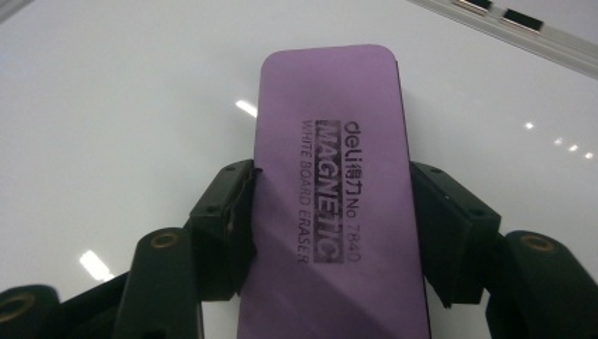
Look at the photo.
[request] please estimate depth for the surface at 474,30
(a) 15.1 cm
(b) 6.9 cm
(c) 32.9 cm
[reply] a
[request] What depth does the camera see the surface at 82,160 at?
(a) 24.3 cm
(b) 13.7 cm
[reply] b
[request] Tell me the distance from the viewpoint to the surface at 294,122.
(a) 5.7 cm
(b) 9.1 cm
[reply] b
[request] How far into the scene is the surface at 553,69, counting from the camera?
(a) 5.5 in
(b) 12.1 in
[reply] a
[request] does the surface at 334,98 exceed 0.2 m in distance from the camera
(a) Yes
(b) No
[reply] b
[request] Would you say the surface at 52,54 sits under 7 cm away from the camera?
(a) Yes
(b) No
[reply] b
